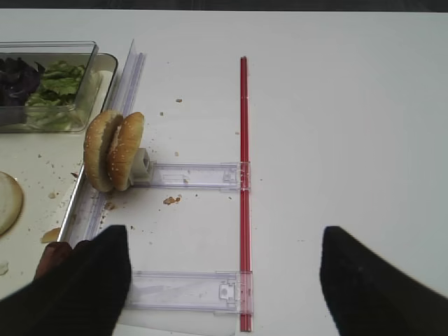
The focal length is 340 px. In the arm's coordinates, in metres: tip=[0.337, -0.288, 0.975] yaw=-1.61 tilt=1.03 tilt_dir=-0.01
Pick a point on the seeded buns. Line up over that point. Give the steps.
Seeded buns: at (113, 150)
Going straight down, the gripper lands: below the image
Gap right in the image ~ -0.118 m
Gap up in the image ~ 0.168 m
Image right, in the arm's axes = (cos(yaw), sin(yaw)) = (cos(-1.61), sin(-1.61)) = (-0.039, -0.999)
Image up, in the arm's axes = (-sin(yaw), cos(yaw)) = (0.999, -0.039)
Move = gap right * image right + gap up * image up = -0.118 * (-0.039, -0.999) + 0.168 * (0.999, -0.039) = (0.172, 0.111) m
Target = tip + move = (0.337, -0.288) + (0.172, 0.111) = (0.509, -0.177) m
Length of the move = sqrt(0.172**2 + 0.111**2) = 0.205 m
Lined up before the move (within 0.02 m)? 0.205 >= 0.02, so no
